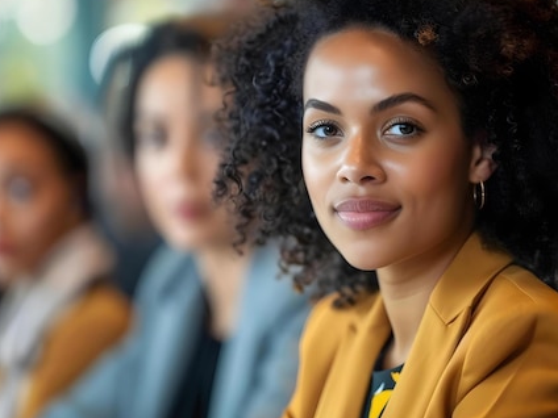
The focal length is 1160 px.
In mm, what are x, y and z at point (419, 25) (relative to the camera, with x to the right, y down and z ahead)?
(148, -194, 1225)

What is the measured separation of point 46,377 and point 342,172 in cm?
167

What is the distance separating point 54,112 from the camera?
3.26 metres

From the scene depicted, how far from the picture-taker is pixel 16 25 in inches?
144

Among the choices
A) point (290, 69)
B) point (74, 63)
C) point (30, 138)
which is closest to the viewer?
point (290, 69)

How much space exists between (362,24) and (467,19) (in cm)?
12

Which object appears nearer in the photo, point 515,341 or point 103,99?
point 515,341

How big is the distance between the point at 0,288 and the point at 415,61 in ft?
7.29

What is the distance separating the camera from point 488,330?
114 cm

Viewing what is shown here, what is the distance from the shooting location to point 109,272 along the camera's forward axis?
114 inches

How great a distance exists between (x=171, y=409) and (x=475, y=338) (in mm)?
1428

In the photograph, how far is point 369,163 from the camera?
1.23m

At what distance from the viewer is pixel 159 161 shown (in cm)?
250

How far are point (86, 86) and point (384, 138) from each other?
7.54 ft

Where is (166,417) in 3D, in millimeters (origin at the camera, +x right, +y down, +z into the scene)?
(-241, 447, 2487)

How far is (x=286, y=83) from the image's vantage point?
1386mm

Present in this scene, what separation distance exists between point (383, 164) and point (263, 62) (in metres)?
0.25

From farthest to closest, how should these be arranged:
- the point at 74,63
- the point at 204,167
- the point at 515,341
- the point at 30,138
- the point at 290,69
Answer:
1. the point at 74,63
2. the point at 30,138
3. the point at 204,167
4. the point at 290,69
5. the point at 515,341

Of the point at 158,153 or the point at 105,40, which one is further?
the point at 105,40

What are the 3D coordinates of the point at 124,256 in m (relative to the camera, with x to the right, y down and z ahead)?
(-0.41, 0.13, 3.08)

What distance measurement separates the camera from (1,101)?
3483 mm

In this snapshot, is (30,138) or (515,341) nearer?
(515,341)

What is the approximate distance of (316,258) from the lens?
1.48 metres
